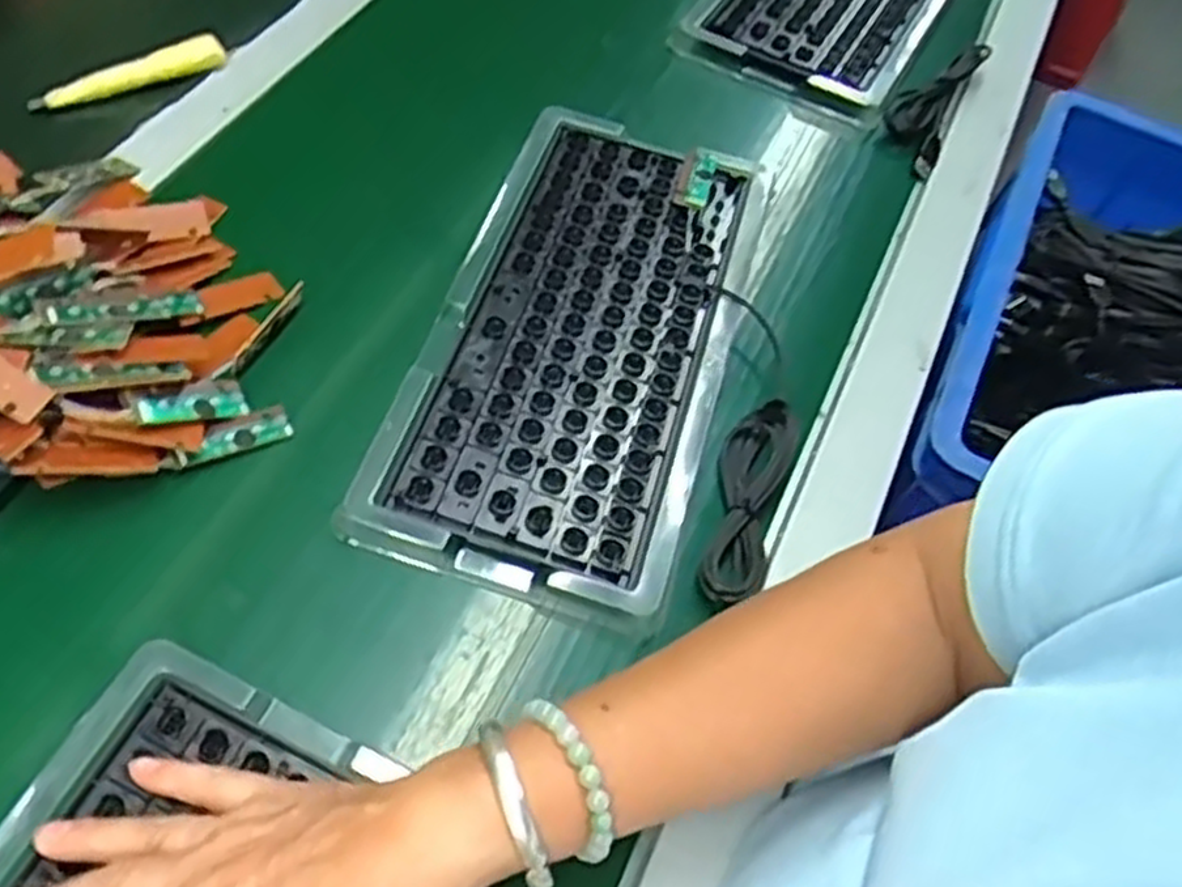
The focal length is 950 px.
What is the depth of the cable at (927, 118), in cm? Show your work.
Edges: (982, 44), (914, 180)
Real size across the view: about 10.5 cm
Size in the image = sqrt((982 - 914)^2 + (180 - 44)^2) = 152 px
Distance from the camera = focal length * real size / size in the image = 950 * 10.5 / 152 = 65.6 cm
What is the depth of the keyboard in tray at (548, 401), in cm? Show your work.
Edges: (620, 125), (473, 584)
Real size across the view: about 26.2 cm
Size in the image = sqrt((620 - 473)^2 + (584 - 125)^2) = 482 px
Distance from the camera = focal length * real size / size in the image = 950 * 26.2 / 482 = 51.6 cm
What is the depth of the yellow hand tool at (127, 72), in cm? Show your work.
Edges: (28, 102), (225, 48)
Real size across the view: about 13.1 cm
Size in the image = sqrt((225 - 28)^2 + (102 - 48)^2) = 204 px
Distance from the camera = focal length * real size / size in the image = 950 * 13.1 / 204 = 61.0 cm
